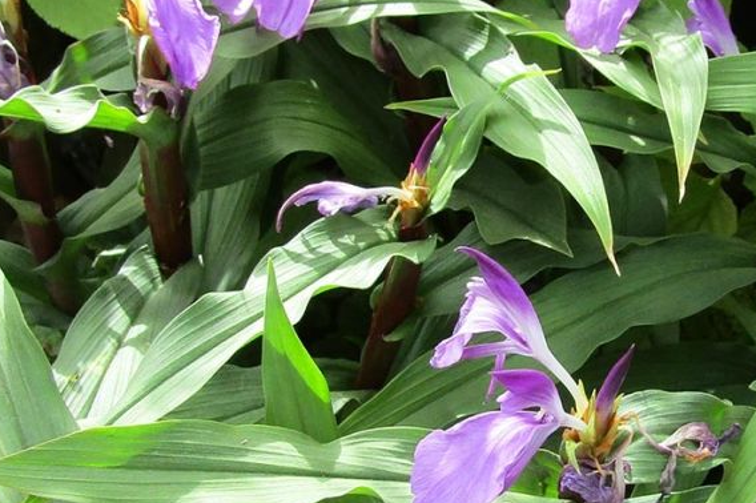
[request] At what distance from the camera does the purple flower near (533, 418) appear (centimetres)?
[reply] 59cm
